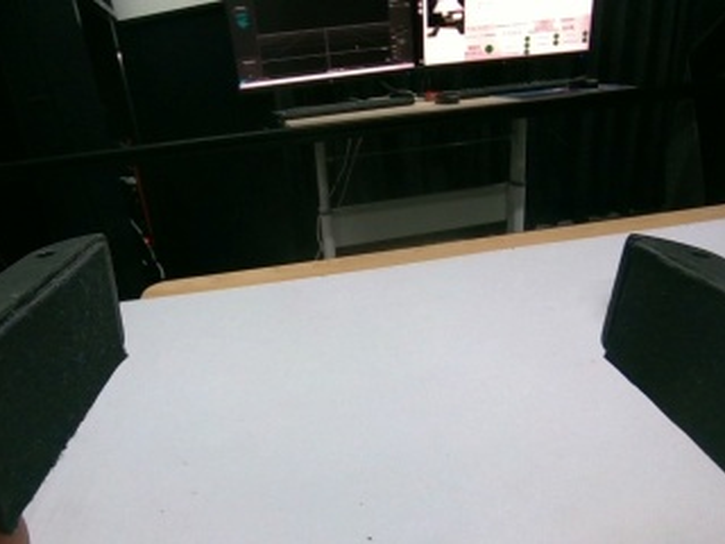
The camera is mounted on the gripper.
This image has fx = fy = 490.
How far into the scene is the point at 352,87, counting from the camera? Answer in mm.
1821

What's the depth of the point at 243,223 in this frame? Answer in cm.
214.0

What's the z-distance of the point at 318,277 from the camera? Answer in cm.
50.4

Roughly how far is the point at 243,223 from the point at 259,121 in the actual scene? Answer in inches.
17.8

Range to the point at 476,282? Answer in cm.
46.7

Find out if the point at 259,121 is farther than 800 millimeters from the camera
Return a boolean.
True

